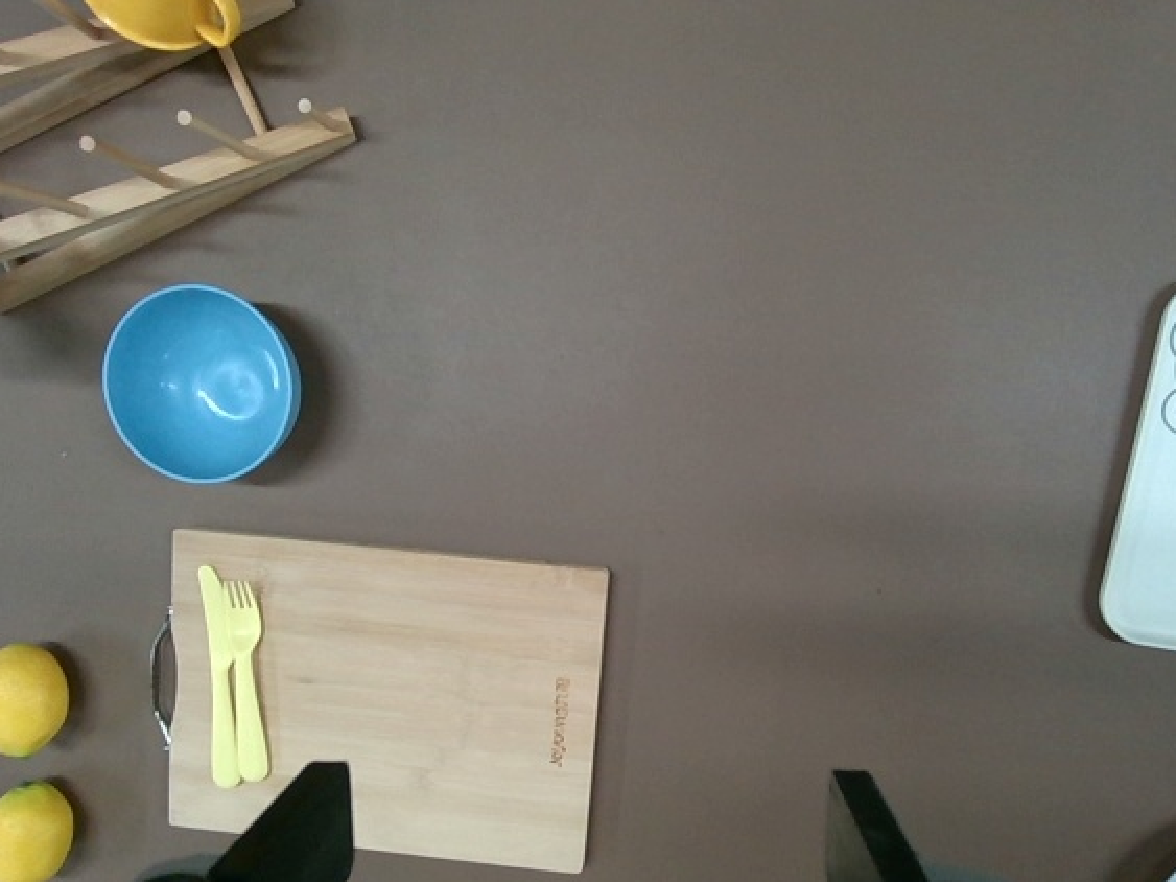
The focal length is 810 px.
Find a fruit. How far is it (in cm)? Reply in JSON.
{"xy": [19, 688], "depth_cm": 58.5}
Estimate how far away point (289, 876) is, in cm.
12.6
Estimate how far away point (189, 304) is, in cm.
55.8
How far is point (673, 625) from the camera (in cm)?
60.8
